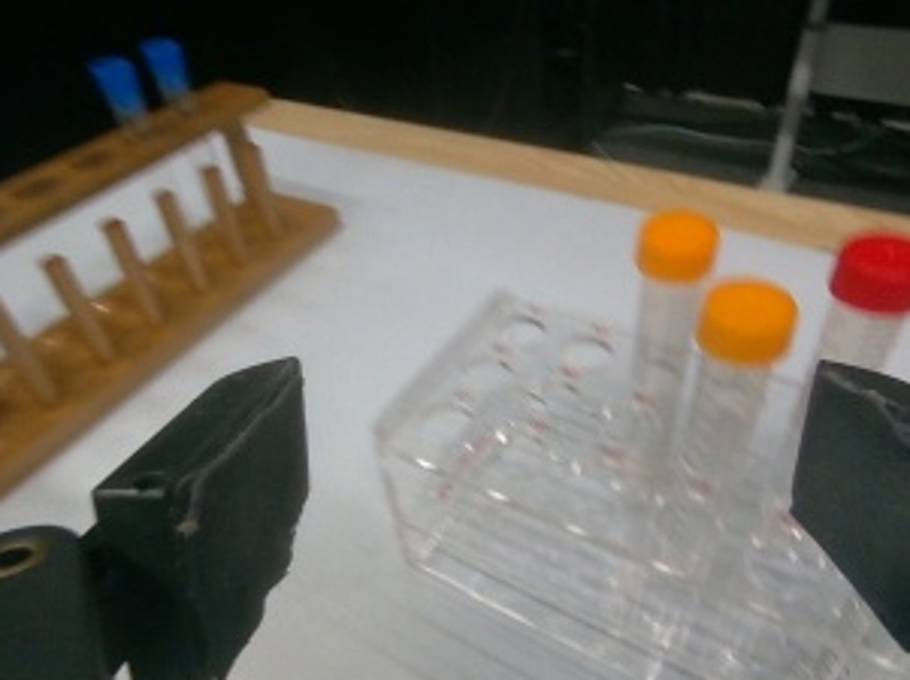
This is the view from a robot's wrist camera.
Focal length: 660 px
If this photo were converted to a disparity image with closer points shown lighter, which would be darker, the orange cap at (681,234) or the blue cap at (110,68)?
The blue cap
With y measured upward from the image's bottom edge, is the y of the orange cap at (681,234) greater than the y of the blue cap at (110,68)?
No
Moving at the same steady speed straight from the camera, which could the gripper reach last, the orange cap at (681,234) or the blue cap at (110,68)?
The blue cap
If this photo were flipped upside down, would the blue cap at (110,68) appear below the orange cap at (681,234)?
Yes
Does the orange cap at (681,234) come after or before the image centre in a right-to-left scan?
Before
